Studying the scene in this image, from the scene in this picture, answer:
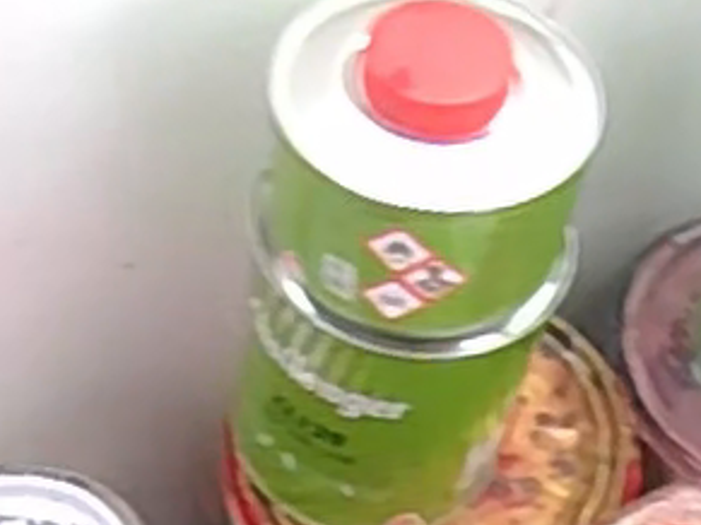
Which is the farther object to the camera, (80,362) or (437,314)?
(80,362)

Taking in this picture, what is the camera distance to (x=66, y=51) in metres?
0.545

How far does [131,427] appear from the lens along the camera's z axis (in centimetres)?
66.3

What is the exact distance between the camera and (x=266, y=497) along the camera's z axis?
1.958 ft

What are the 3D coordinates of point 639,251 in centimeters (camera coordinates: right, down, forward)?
(13.3, -0.5, 70.2)

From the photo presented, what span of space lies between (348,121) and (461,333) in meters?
0.086

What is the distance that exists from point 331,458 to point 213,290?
3.91 inches

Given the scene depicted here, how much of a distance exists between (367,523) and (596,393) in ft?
0.374

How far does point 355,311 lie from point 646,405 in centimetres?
21.1

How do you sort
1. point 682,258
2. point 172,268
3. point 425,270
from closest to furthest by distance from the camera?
point 425,270 < point 172,268 < point 682,258

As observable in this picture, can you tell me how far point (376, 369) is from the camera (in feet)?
1.659

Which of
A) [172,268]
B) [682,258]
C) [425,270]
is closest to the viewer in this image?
[425,270]

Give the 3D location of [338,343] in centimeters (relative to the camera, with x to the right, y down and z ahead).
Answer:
(-0.4, 2.6, 50.1)

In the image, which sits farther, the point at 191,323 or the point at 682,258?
the point at 682,258

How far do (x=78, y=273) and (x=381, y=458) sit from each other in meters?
0.140

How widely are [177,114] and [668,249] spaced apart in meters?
0.248

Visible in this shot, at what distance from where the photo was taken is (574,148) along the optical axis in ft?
1.519

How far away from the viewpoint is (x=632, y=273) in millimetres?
700

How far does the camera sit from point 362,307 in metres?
0.482

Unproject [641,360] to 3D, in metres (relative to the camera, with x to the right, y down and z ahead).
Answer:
(0.128, 0.043, 0.667)

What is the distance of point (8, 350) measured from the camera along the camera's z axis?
24.60 inches

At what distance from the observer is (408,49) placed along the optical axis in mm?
458

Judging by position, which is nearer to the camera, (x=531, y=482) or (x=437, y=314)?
(x=437, y=314)
